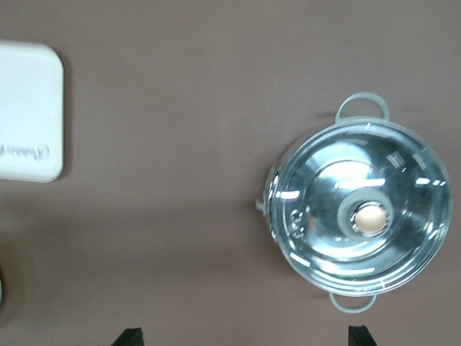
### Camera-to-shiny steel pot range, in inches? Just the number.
16.9

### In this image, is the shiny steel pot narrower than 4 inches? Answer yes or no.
No

